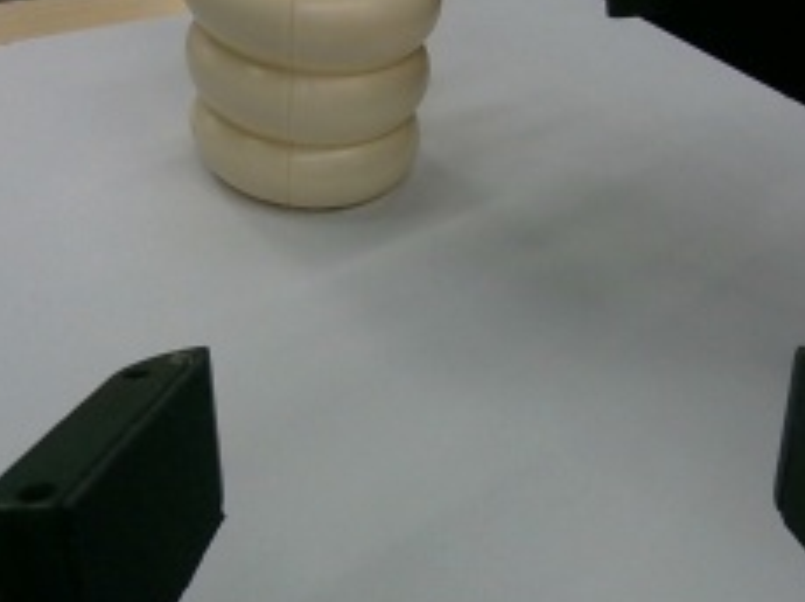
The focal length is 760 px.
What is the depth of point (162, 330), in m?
0.276
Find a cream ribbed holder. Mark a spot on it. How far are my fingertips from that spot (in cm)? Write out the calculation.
Where the fingertips would meet: pixel (505, 386), depth ≈ 11.4 cm
Cream ribbed holder: pixel (309, 64), depth ≈ 28.4 cm
Ahead = object depth - fingertip depth = 28.4 - 11.4 = 17.0 cm
Right of the fingertips ≈ -5.9 cm
Down from the fingertips ≈ -10.9 cm
Straight-line distance = √(ahead² + right² + down²) = √(17.0² + (-5.9)² + (-10.9)²) = 21.0 cm
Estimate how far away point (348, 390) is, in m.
0.270
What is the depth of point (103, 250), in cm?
30.1
